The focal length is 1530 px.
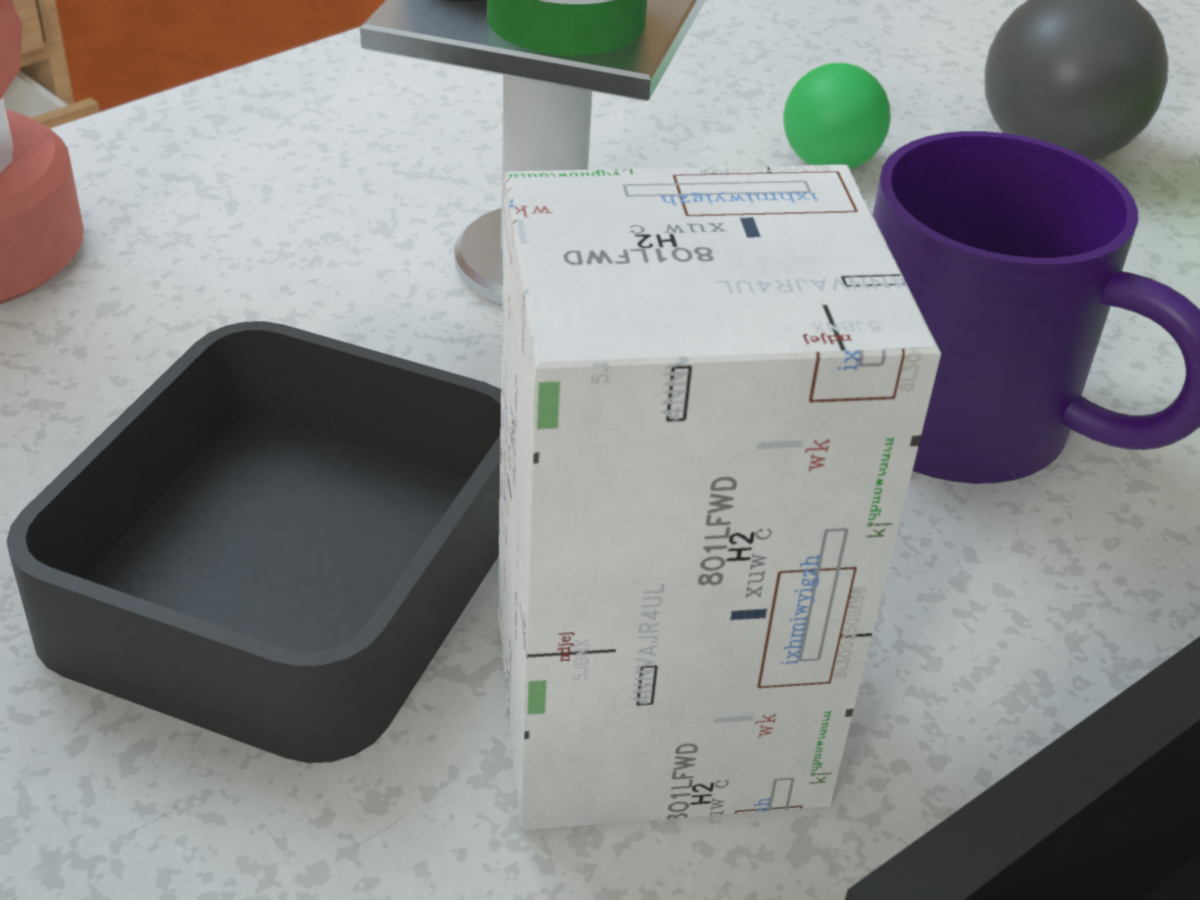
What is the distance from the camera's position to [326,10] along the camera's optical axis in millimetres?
2422

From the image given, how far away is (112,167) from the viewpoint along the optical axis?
1.823 feet

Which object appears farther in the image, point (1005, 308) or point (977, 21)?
point (977, 21)

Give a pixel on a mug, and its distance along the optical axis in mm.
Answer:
(1022, 306), 406 mm

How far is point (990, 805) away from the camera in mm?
266

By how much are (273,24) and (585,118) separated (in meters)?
2.039

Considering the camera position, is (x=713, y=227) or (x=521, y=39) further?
(x=521, y=39)

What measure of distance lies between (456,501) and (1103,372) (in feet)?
0.756

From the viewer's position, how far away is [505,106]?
477mm

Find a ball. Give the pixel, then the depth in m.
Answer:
(1077, 73), 0.548 m

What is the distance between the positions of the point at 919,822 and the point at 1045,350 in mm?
138

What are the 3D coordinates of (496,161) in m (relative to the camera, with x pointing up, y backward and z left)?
(0.108, -0.573, 0.039)

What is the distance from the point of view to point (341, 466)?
433 mm

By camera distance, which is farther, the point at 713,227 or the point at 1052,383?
the point at 1052,383

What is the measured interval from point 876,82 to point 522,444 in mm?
319

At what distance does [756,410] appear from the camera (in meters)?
0.273

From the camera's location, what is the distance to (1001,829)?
262 millimetres

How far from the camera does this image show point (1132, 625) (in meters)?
0.406

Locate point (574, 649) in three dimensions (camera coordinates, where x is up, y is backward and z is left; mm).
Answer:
(-40, -308, 5)
